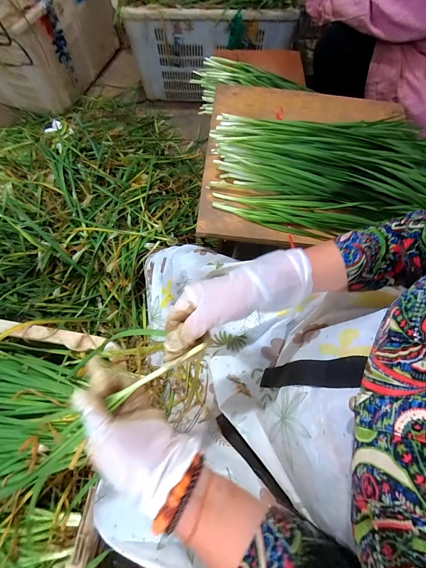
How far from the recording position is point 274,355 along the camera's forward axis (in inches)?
17.59

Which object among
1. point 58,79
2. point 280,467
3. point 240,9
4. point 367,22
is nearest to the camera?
point 280,467

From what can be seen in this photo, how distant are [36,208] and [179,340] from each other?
0.725 m

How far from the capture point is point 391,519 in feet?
0.511

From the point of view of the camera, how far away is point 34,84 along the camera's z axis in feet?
3.092

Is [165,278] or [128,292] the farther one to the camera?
[128,292]

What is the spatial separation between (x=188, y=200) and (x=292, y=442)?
2.558ft

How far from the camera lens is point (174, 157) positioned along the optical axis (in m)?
0.997

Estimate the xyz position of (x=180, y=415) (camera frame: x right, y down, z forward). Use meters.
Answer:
(-0.059, 0.234, 0.510)

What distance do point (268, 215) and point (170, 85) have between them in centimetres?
92.0

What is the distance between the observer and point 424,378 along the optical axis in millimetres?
187

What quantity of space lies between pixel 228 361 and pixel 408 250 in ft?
1.107

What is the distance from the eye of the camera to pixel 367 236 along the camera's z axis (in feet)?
0.978

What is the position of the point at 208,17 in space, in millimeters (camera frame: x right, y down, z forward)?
(-15, -859, 777)

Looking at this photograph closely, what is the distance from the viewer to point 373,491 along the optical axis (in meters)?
0.178

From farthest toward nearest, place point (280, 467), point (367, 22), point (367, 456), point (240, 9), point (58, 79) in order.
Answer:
point (58, 79), point (240, 9), point (367, 22), point (280, 467), point (367, 456)

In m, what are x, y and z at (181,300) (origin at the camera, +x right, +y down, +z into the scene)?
(-0.035, 0.016, 0.296)

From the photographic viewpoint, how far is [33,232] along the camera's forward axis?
745 millimetres

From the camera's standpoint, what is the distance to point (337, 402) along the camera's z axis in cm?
27.9

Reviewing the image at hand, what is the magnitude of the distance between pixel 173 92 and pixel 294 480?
128.8 centimetres

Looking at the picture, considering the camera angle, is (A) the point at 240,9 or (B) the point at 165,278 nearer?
(B) the point at 165,278

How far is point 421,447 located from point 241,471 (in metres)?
0.263
